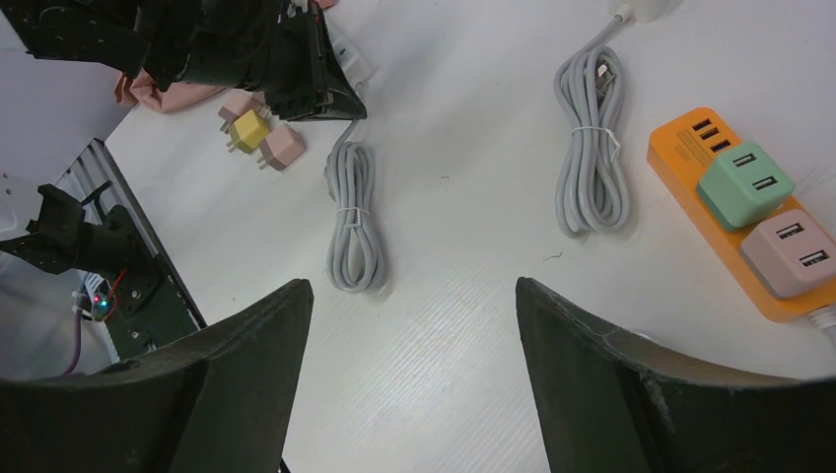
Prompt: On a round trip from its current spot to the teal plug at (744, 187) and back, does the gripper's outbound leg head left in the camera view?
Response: no

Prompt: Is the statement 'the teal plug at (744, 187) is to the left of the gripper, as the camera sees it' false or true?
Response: false

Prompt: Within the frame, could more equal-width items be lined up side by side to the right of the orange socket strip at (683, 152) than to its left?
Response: no

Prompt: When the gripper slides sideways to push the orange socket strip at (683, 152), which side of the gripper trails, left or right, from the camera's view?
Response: left

